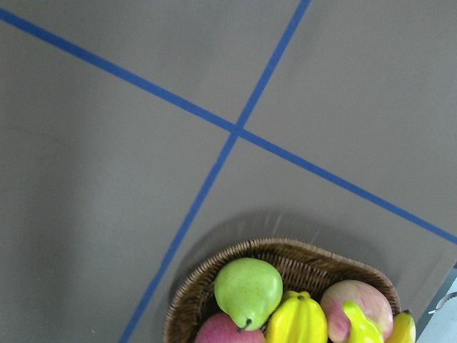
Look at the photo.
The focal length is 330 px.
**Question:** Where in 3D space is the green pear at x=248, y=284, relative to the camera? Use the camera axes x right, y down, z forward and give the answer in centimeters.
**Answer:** (2.1, 12.2, 35.3)

